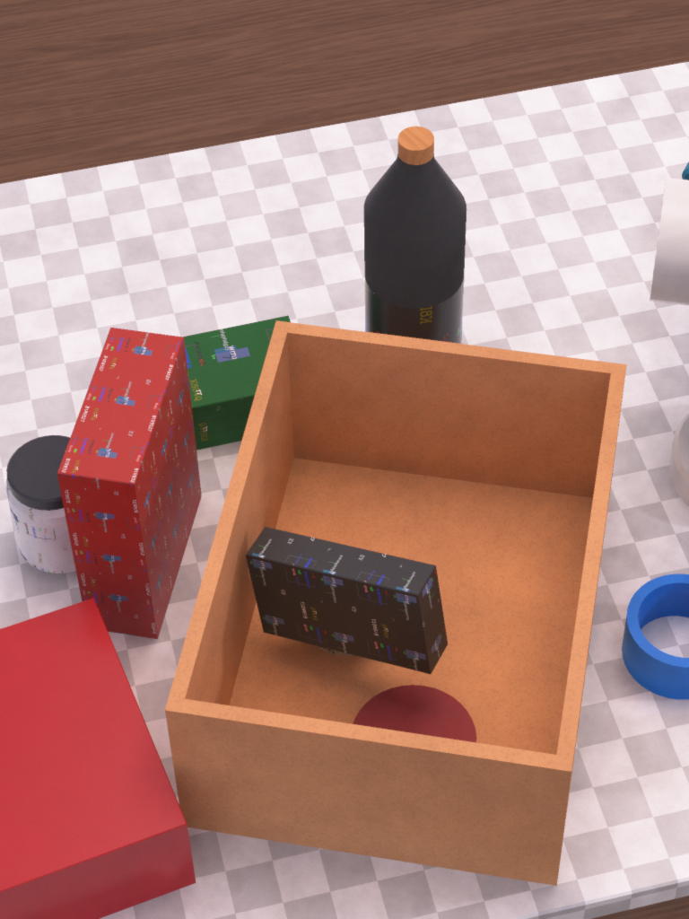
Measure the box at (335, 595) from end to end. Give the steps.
Actual span ≈ 16.3 cm
Opposite edges: (249, 574), (444, 622)
Span in pixels = sqrt((444 - 249)^2 + (622 - 574)^2) = 201 px
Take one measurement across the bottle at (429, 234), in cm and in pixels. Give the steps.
Actual span ≈ 8.6 cm
Opposite edges: (364, 232), (465, 236)
Span in pixels = sqrt((465 - 364)^2 + (236 - 232)^2) = 101 px
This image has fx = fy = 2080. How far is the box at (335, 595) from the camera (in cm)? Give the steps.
Depth = focal length * actual span / span in pixels = 2080 * 16.3 / 201 = 168.7 cm
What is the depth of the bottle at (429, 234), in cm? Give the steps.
Depth = focal length * actual span / span in pixels = 2080 * 8.6 / 101 = 177.1 cm
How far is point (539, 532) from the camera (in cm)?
184.1
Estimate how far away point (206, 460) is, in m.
1.904
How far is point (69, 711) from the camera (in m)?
1.624
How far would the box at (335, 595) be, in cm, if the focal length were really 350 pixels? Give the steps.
Depth = focal length * actual span / span in pixels = 350 * 16.3 / 201 = 28.4 cm
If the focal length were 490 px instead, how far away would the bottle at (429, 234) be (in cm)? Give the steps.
Depth = focal length * actual span / span in pixels = 490 * 8.6 / 101 = 41.7 cm
